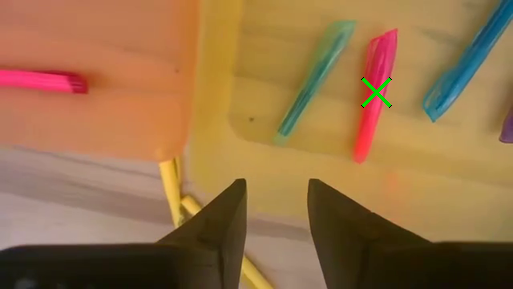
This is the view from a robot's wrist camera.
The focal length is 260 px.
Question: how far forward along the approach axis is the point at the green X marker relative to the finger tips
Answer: 7.1 cm

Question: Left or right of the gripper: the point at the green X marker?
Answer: right

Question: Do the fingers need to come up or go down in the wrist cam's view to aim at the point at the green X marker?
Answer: up

